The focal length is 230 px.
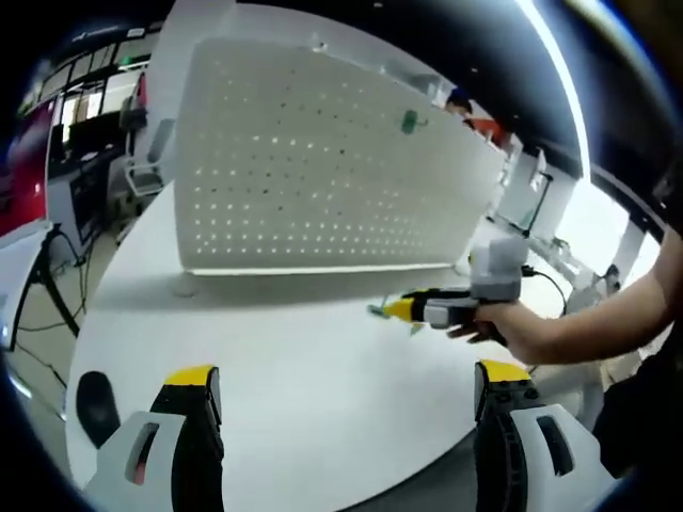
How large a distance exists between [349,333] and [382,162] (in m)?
0.284

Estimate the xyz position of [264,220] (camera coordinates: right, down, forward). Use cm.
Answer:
(-12.6, -6.4, 33.6)

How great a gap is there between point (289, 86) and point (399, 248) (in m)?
0.391

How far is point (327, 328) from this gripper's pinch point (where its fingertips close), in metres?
0.217

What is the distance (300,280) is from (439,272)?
38.6 cm

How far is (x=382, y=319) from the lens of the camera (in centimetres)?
38.1

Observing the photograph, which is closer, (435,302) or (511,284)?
(511,284)

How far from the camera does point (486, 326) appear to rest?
25.3 centimetres

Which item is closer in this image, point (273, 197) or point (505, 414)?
point (505, 414)

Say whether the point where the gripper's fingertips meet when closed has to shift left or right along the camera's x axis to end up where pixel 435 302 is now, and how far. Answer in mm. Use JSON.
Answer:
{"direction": "right", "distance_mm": 117}

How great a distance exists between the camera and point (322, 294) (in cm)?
39.4

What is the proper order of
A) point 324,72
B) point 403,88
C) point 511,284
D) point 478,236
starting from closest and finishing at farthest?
1. point 511,284
2. point 324,72
3. point 403,88
4. point 478,236

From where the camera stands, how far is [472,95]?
8.674 ft

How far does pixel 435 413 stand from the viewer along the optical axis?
24.3 cm

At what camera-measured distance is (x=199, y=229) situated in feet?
0.967

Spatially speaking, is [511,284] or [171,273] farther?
[171,273]

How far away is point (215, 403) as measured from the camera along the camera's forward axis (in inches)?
3.00

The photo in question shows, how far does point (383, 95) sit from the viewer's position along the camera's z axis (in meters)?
0.280

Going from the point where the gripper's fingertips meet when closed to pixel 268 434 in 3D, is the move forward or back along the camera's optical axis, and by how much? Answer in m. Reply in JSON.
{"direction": "forward", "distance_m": 0.054}

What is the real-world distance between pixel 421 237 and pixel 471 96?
4.087m

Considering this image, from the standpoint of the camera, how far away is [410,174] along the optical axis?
1.284ft

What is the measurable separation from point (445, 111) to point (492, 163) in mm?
239

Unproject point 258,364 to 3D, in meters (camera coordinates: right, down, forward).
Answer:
(-0.108, 0.129, 0.250)

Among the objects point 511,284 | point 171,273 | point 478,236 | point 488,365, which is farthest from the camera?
point 478,236

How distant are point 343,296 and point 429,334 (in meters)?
0.174

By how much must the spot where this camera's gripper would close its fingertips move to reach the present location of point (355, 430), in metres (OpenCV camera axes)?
(0.015, 0.144, 0.084)

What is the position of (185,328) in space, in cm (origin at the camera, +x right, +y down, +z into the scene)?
(-22.2, 9.3, 24.9)
